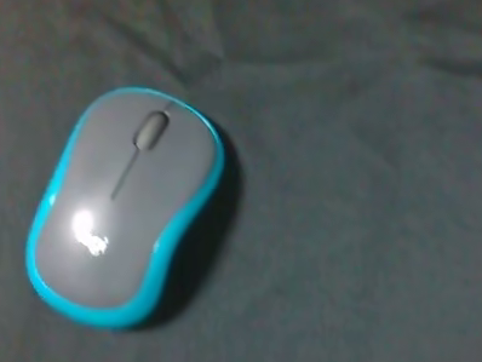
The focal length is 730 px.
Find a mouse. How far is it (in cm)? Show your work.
Position in the image: (138, 170)
Edge pixels: (66, 315), (174, 98)
Size in pixels = √((174 − 66)² + (315 − 98)²) = 242 px
Actual size ≈ 9.9 cm
Distance = focal length × actual size ÷ size in pixels = 730 × 9.9 ÷ 242 = 29.9 cm
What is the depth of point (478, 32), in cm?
33.5
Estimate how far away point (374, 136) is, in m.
0.329
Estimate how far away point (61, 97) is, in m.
0.326
